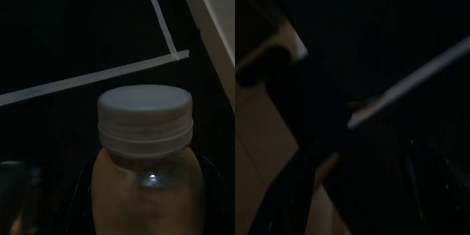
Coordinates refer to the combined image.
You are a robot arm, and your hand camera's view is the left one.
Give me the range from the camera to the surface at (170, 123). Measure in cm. about 6.1 centimetres
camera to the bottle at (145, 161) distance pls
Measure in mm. about 62 millimetres
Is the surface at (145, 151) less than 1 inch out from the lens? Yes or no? no
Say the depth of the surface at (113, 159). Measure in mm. about 66 millimetres
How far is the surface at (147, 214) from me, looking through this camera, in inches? about 2.5 inches
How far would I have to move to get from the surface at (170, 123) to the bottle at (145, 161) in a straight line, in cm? about 1.5 centimetres
